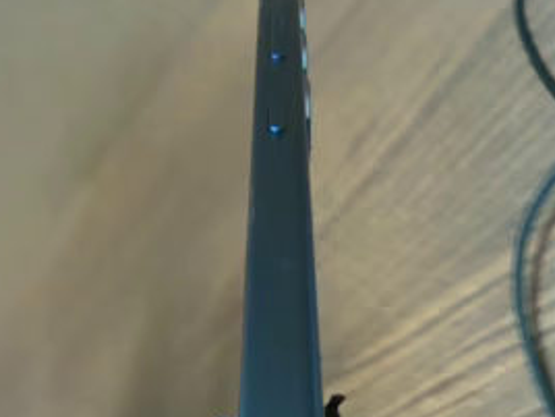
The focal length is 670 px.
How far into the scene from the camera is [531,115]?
319 millimetres

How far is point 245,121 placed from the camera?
0.520 meters

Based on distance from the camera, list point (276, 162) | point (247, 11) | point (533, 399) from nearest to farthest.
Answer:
1. point (276, 162)
2. point (533, 399)
3. point (247, 11)

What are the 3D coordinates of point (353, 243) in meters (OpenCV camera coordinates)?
(0.045, 0.021, 0.396)

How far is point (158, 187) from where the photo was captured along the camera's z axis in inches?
23.90

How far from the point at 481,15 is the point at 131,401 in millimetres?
399

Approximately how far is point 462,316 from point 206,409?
22.1cm

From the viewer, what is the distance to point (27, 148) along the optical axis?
70.5 cm

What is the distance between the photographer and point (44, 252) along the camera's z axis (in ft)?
2.611

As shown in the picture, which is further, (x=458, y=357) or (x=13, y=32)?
(x=13, y=32)

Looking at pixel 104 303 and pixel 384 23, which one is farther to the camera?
pixel 104 303

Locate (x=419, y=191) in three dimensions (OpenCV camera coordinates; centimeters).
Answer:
(7.7, -0.9, 36.4)

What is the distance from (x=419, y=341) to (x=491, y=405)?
5.2 cm

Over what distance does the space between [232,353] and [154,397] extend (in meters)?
0.106

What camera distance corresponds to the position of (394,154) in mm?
385

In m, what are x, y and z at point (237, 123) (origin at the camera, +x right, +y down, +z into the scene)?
(-0.031, -0.066, 0.530)

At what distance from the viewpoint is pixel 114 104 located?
68.6cm

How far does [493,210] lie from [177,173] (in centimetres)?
32.9

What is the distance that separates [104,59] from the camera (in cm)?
64.4

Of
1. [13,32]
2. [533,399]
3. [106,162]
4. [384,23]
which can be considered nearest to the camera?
[533,399]

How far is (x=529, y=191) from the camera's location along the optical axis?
12.24 inches

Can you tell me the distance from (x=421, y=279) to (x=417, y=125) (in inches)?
3.48
